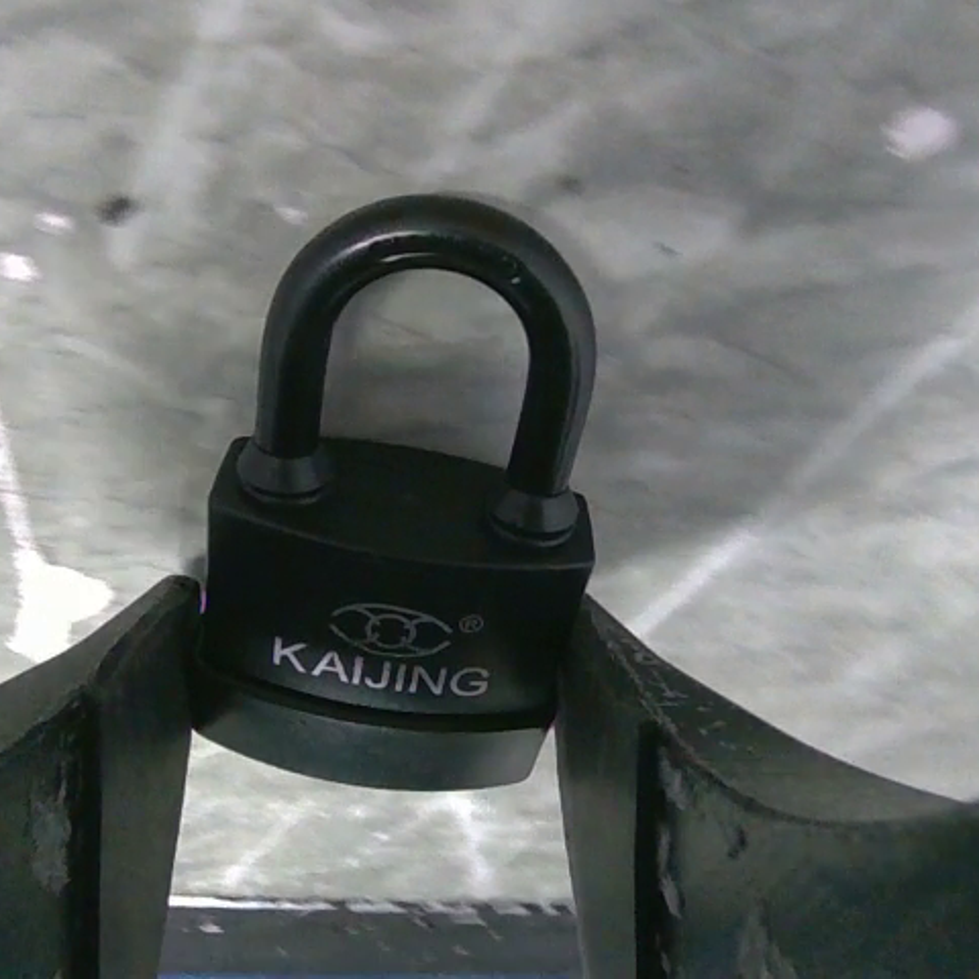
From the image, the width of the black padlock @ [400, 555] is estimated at 0.05 m.
